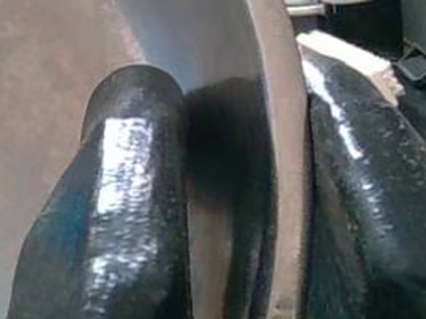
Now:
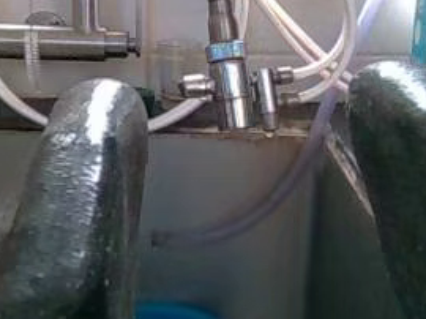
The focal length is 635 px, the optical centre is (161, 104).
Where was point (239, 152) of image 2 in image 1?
hidden
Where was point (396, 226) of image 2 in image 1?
on the gripper
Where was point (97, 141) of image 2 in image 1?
moved
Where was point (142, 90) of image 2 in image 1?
hidden
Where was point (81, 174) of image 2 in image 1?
moved
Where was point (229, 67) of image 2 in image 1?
hidden
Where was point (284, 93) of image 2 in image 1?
hidden
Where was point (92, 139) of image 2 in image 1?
moved
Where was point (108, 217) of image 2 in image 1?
on the gripper
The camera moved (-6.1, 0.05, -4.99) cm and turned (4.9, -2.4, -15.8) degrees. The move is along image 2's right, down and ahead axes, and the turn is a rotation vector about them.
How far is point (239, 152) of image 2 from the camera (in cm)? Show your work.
Same point in image 1: hidden, so can't triangulate
Depth by eye ≈ 52.4 cm
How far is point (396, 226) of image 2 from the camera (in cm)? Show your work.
Same point in image 1: it moves with the camera, so can't triangulate
Depth by eye ≈ 8.0 cm
